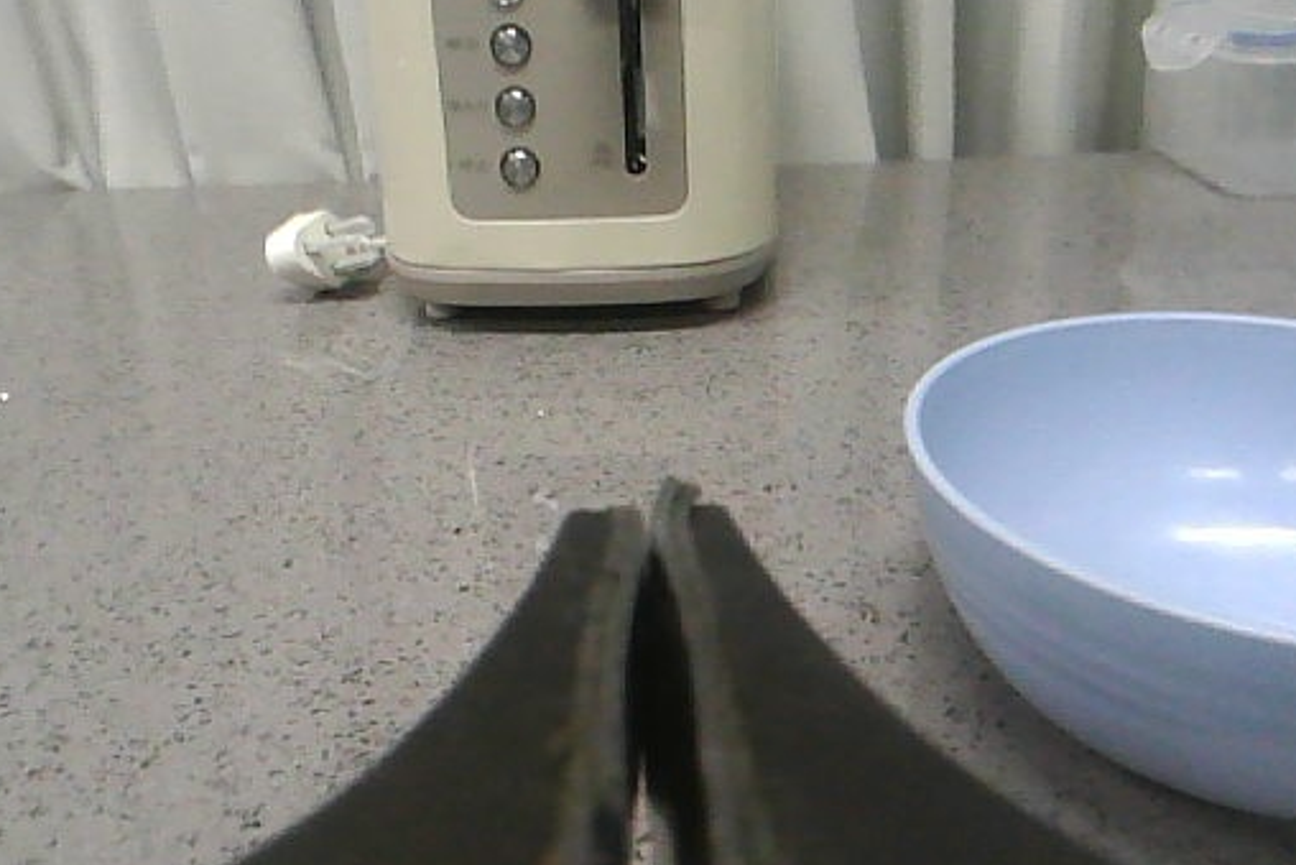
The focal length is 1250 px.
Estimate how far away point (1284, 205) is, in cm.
57.2
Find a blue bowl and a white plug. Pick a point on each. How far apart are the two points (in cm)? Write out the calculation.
Blue bowl: pixel (1192, 511), depth ≈ 29.2 cm
White plug: pixel (320, 248), depth ≈ 49.0 cm
Difference in the image plane ≈ 26.3 cm
Depth difference = 49.0 - 29.2 = 19.8 cm
Total distance = √(difference in the image plane² + depth difference²) = √(26.3² + 19.8²) = 32.9 cm
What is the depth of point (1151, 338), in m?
0.296
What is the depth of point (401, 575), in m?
0.307
